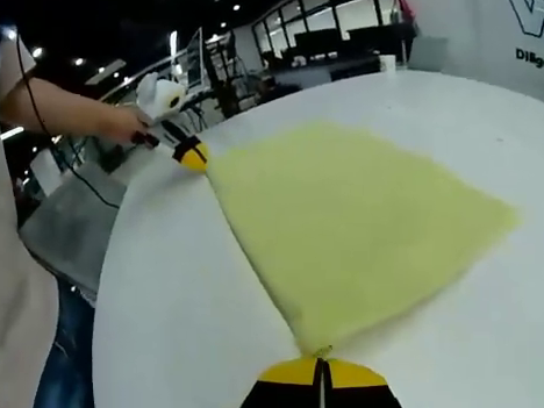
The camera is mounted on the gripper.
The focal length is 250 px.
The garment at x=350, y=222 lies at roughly 197 mm from the camera.
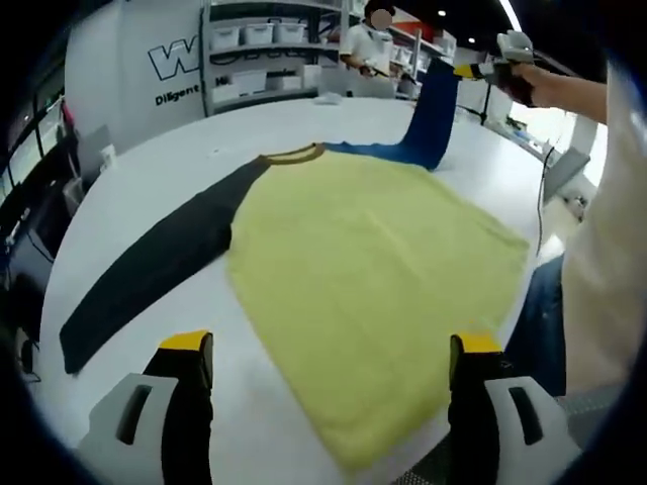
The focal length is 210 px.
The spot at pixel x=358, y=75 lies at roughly 1168 mm from the camera.
